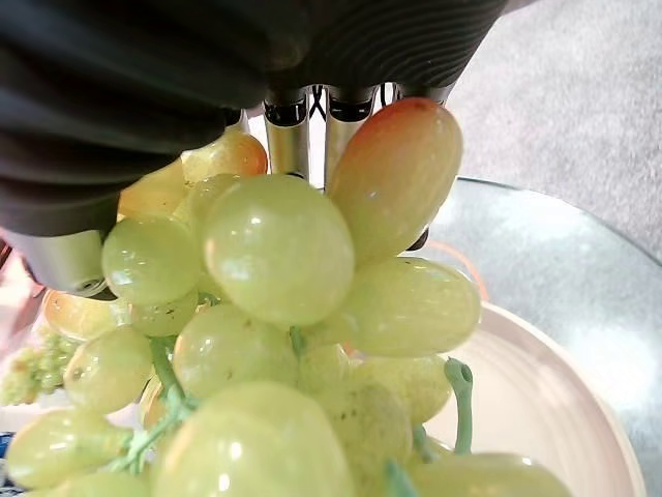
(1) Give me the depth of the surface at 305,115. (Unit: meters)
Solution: Roughly 0.107 meters.
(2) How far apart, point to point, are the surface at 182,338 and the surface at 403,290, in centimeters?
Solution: Roughly 5.1 centimeters in a straight line.
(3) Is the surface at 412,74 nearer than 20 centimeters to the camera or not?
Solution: yes
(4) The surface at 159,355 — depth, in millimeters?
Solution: Looks like 81 millimeters.
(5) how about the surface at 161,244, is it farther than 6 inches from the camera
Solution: no
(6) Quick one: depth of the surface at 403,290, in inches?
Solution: About 2.8 inches.
